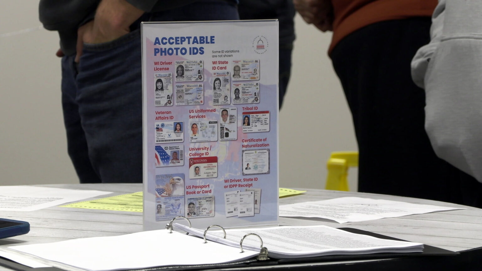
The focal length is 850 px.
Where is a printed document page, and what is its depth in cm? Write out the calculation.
Position in the image: (305, 240)
Endpoints: (174, 225), (422, 246)
Size in the image = √((422 - 174)² + (246 - 225)²) = 249 px
Physical size ≈ 30.0 cm
Distance from the camera = focal length × physical size / size in the image = 850 × 30.0 / 249 = 102.4 cm
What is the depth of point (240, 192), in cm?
117.9
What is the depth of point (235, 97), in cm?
117.2
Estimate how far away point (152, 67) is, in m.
1.137
